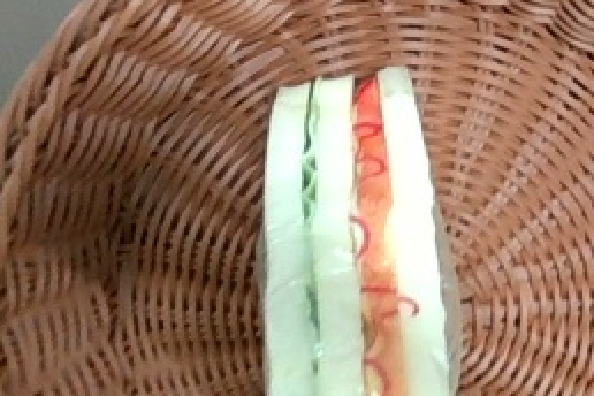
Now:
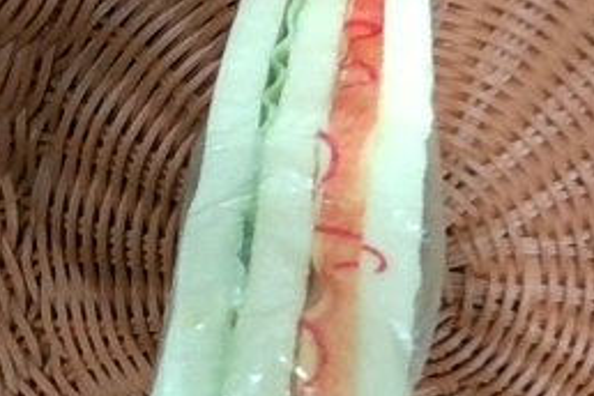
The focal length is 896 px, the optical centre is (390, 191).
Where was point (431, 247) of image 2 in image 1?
[449, 290]
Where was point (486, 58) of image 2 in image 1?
[463, 133]
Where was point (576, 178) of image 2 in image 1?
[548, 214]
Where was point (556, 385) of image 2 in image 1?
[559, 379]
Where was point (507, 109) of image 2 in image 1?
[486, 169]
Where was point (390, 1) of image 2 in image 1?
[385, 105]
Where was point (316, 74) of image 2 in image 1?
[340, 172]
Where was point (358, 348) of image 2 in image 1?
[410, 373]
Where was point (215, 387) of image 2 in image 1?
out of view
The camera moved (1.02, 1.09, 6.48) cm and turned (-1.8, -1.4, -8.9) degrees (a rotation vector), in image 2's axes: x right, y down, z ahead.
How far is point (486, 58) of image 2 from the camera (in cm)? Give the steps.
Same point in image 1: (463, 133)
Lens distortion: small
With the camera's turn undone = (463, 133) rotated by (1.8, 1.4, 8.9) degrees = (496, 118)
Parallax in y = 118 - 58 = 60 px
Pixels from centre = 118 - 191 = -73 px
Depth = (focal length × move down - pixels from centre × move ahead) / parallax = (896 × 1.09 - (-73) × 6.48) / 60 = (976.64 - (-473.04)) / 60 = 1449.68 / 60 = 24.2 cm
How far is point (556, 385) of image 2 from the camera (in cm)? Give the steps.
Same point in image 1: (559, 379)
Lens distortion: small
With the camera's turn undone = (559, 379) rotated by (1.8, 1.4, 8.9) degrees = (552, 376)
Parallax in y = 376 - 385 = -9 px, too small to triangulate
Estimated depth ≈ 27.0 cm
